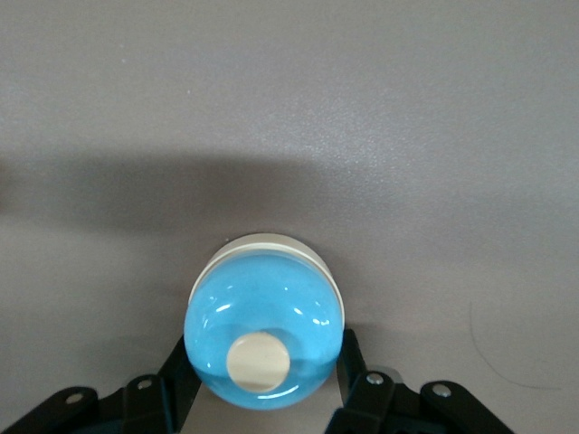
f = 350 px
Question: how far away is the spot at pixel (x=105, y=240) from the camera in this shot
Answer: 14.0cm

Question: Checking: how far is the spot at pixel (x=277, y=147) from my camera right now?
Answer: 14.0cm

Question: How far away does the spot at pixel (x=49, y=281) sit from the point where this was shot?
Answer: 14.1cm

Question: At what distance from the camera does the spot at pixel (x=169, y=200) appear?
Answer: 14.0cm

Question: what depth is the spot at pixel (x=332, y=49) at
Answer: 13.6cm

